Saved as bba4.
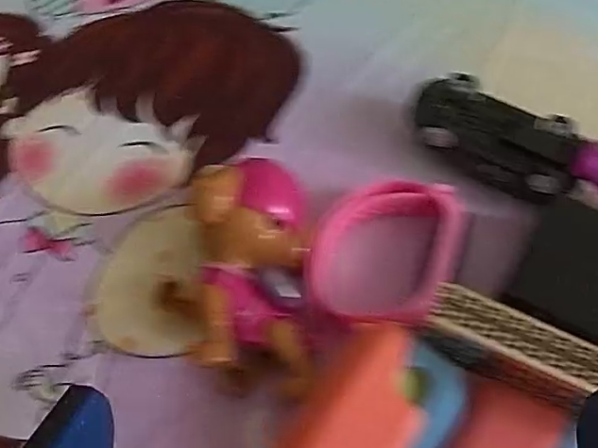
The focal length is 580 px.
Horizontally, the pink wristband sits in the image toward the right.
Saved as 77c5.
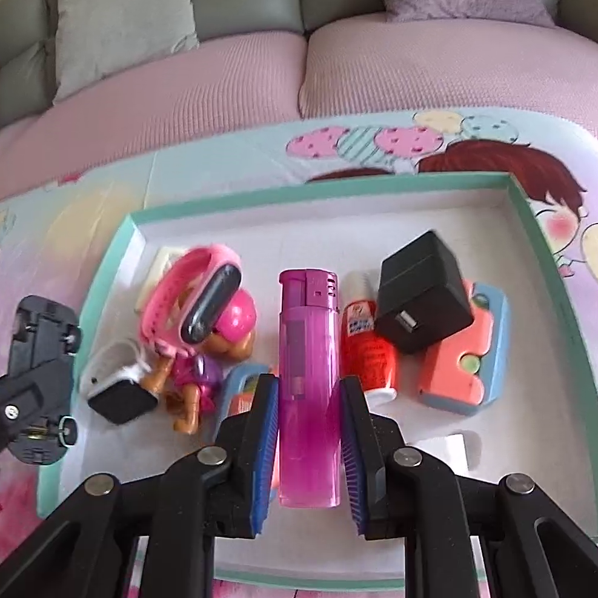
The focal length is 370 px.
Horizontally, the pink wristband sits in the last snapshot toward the left.
